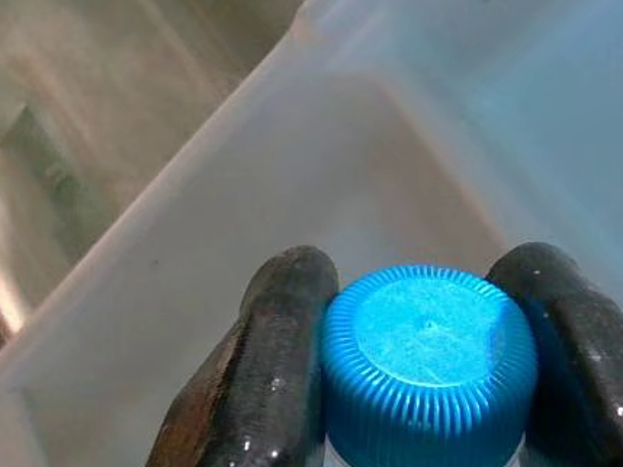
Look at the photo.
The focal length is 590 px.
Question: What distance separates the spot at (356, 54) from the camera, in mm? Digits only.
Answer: 181

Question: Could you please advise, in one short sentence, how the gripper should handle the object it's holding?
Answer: Please hold it firmly but gently, keeping it upright so that it doesn't slip or get crushed.

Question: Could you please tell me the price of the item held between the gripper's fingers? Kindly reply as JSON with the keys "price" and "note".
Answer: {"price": null, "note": "I'm sorry, but the price can't be told from this photo."}

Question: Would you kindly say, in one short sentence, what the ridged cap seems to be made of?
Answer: The ridged cap seems to be made of plastic.

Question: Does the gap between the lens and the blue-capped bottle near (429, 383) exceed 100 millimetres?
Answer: no

